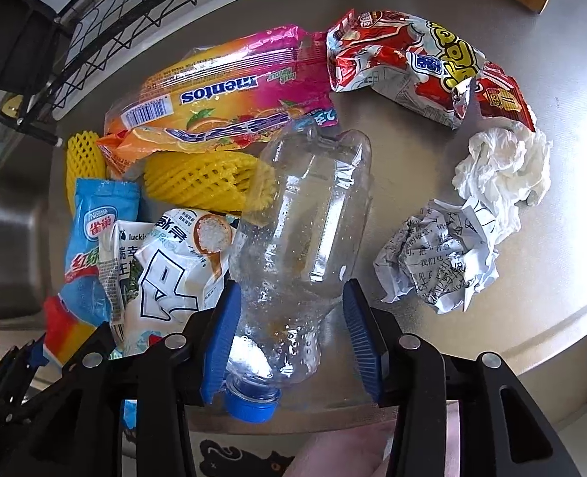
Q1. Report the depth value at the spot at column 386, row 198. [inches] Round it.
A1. 6in

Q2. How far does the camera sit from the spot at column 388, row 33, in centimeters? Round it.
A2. 15cm

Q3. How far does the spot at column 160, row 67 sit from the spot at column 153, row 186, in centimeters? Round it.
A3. 16cm

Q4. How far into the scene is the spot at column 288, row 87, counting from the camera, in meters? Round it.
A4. 0.17m

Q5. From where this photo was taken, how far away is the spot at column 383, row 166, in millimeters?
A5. 164mm

